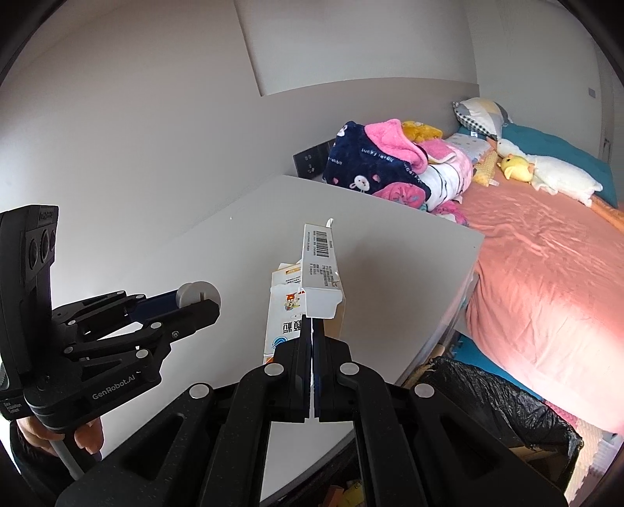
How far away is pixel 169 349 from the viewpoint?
0.367 feet

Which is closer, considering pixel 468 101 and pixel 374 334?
pixel 374 334

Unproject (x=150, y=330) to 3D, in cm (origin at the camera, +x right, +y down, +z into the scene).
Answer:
(-9.0, 3.8, 10.8)

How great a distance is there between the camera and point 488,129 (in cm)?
107.9

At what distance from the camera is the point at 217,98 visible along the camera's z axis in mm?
393

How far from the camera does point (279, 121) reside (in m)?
0.52

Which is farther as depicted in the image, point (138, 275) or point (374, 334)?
point (138, 275)

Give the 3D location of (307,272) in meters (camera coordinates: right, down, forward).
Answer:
(-0.003, 0.006, 0.134)

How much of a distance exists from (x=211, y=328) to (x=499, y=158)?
1672 mm

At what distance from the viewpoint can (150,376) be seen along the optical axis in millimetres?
84

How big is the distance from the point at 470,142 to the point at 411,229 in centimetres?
128.1

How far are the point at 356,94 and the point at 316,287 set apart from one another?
777 mm

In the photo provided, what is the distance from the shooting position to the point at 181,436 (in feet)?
0.15

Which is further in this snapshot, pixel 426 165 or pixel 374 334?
pixel 426 165

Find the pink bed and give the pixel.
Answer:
(545,254)

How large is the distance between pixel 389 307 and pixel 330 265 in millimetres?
128

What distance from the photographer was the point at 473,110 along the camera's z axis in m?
1.10

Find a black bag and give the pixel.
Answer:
[495, 413]

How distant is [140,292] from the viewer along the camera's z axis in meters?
0.36
